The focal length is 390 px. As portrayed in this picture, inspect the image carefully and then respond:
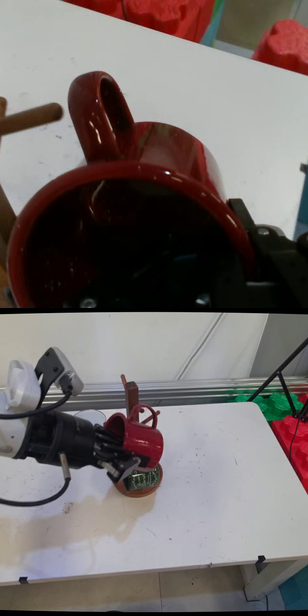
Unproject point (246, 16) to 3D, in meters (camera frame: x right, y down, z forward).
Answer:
(0.349, -0.519, 1.468)

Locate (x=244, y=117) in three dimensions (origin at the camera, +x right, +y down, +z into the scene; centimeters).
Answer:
(13.9, -5.6, 59.3)

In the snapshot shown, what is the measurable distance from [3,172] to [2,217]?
9.69 inches

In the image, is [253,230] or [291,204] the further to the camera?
[291,204]

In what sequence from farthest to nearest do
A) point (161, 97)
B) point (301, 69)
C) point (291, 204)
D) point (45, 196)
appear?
point (301, 69) > point (161, 97) > point (291, 204) > point (45, 196)

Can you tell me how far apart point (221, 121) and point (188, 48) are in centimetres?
16.8

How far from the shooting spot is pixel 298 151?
56.2cm

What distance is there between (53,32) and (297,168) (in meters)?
0.461

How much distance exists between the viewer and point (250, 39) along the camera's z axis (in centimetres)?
151.5

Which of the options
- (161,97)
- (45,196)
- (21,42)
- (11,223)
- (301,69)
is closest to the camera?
(45,196)

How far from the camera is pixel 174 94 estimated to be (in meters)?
0.612

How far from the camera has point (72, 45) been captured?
664mm

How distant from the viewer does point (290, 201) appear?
1.682 feet

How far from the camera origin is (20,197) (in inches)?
19.47

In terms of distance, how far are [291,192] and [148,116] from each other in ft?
0.752

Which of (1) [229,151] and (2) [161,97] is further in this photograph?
(2) [161,97]

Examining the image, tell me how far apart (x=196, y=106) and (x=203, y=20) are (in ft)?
1.500

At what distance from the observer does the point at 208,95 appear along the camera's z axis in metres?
0.614

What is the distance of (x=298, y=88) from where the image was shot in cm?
63.5

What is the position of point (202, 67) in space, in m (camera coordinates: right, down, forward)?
(0.081, -0.146, 0.652)

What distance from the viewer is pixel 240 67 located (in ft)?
2.153

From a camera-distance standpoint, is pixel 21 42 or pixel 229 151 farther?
pixel 21 42
